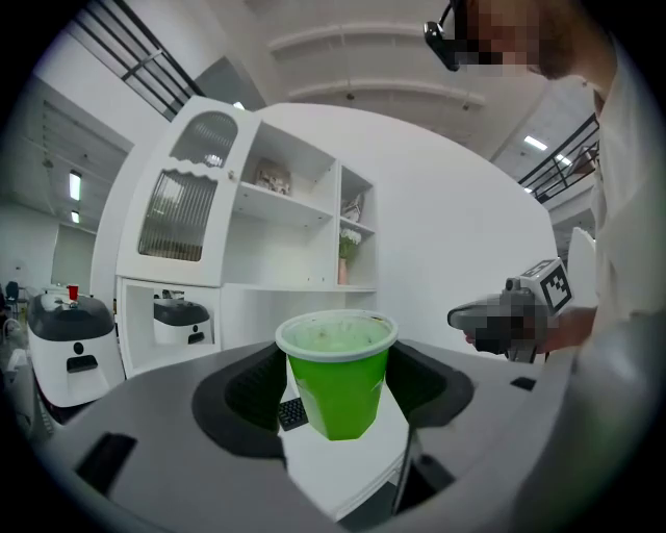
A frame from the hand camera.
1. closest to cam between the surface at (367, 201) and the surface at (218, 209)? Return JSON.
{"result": "surface at (218, 209)"}
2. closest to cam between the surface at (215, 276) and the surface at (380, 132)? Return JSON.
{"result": "surface at (215, 276)"}
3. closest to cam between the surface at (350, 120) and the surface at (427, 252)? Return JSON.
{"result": "surface at (427, 252)"}
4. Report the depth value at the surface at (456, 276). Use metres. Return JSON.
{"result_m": 0.654}
